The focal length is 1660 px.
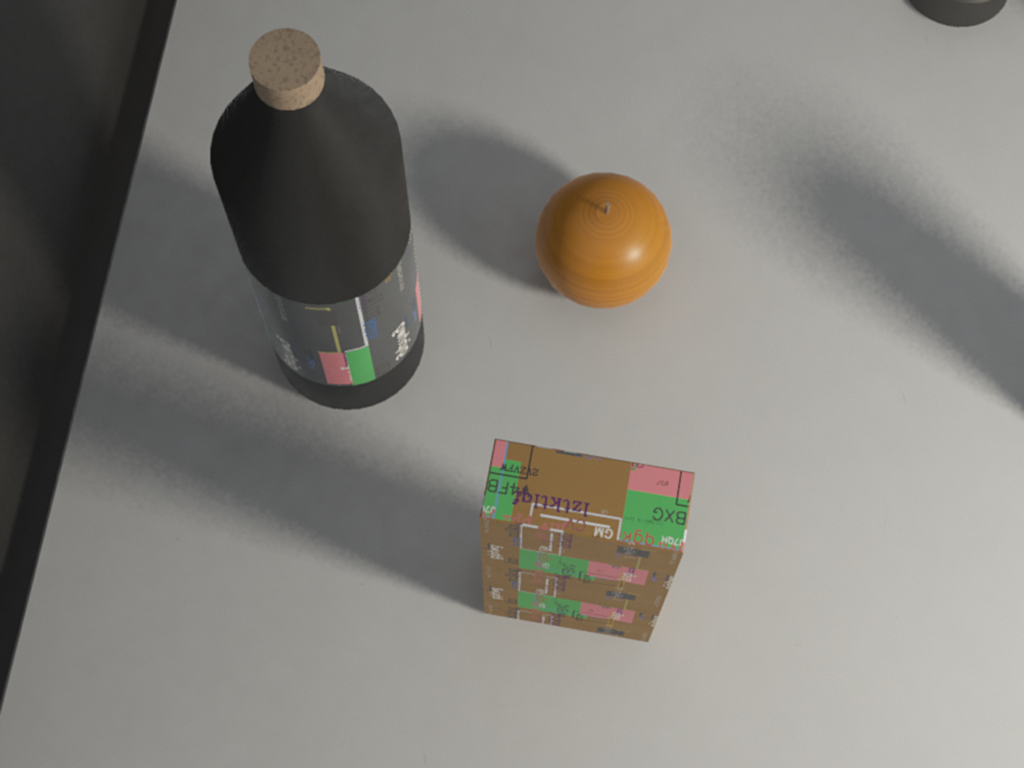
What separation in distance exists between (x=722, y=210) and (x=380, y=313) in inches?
10.23

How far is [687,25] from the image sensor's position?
41.63 inches

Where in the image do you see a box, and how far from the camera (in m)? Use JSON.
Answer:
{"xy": [581, 538], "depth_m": 0.744}

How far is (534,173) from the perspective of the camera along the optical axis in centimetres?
102.0

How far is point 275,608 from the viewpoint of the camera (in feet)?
3.035

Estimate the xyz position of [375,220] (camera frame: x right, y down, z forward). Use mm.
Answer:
(-63, -75, 764)

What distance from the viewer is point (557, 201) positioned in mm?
945

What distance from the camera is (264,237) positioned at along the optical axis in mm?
758

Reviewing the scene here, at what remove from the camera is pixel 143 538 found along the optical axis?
3.080ft

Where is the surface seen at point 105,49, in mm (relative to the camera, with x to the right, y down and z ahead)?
(-245, -202, 1005)

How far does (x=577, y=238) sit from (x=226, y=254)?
22.0 cm

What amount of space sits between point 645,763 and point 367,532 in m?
0.200

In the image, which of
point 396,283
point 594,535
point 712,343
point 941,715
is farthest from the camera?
point 712,343

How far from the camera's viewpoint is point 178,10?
106.0cm

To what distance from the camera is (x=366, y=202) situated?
74.9 cm

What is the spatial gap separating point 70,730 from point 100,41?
0.403m

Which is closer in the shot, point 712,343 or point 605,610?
point 605,610

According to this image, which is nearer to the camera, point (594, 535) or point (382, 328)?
point (594, 535)
